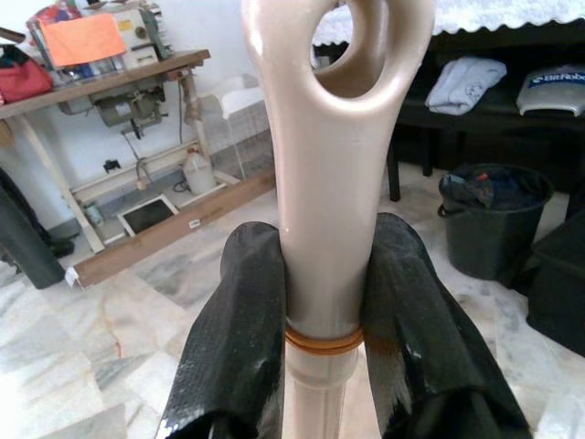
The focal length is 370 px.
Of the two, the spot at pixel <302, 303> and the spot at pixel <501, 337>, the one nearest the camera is the spot at pixel <302, 303>.
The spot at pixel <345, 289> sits 8.4 cm from the camera.
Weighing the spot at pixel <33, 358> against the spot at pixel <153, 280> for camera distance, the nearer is the spot at pixel <33, 358>.
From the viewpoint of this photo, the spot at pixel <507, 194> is 102.4 cm away.
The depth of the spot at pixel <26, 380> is 114.7 cm.
